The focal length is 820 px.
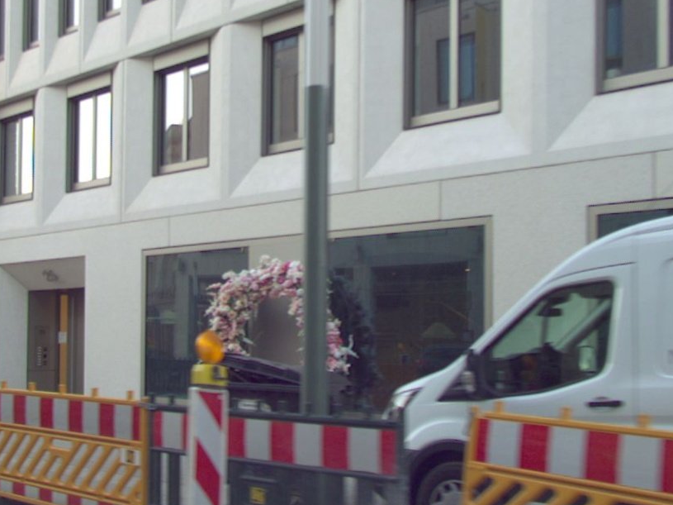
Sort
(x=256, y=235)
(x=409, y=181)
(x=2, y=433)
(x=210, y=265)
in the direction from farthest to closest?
(x=210, y=265) → (x=256, y=235) → (x=409, y=181) → (x=2, y=433)

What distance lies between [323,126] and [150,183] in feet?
32.0

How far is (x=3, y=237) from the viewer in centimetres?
1708

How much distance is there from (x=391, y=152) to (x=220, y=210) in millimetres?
3184

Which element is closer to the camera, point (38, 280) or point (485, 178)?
point (485, 178)

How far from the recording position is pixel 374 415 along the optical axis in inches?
185

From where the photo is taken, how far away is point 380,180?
11.8 metres

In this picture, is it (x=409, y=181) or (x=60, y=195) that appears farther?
(x=60, y=195)

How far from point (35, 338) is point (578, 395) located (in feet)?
47.5

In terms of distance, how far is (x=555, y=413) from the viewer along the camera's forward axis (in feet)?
15.6

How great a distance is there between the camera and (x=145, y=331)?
1435 centimetres

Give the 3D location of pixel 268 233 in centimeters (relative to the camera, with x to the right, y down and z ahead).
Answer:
(-107, -29, 1289)

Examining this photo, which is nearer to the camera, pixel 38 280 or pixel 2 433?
pixel 2 433

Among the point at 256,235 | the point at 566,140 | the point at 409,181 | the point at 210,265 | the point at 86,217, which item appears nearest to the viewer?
the point at 566,140

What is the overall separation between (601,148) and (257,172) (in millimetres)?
5312

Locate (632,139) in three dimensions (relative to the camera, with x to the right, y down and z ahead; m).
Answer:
(3.28, -1.22, 9.98)

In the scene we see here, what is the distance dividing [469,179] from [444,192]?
375 mm

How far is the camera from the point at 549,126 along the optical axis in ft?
34.5

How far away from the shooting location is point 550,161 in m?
10.5

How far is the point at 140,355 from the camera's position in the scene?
14367mm

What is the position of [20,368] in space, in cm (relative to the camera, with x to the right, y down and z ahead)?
(-693, 245, 1721)

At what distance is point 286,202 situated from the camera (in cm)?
1270

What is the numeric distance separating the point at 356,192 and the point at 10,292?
30.3 ft
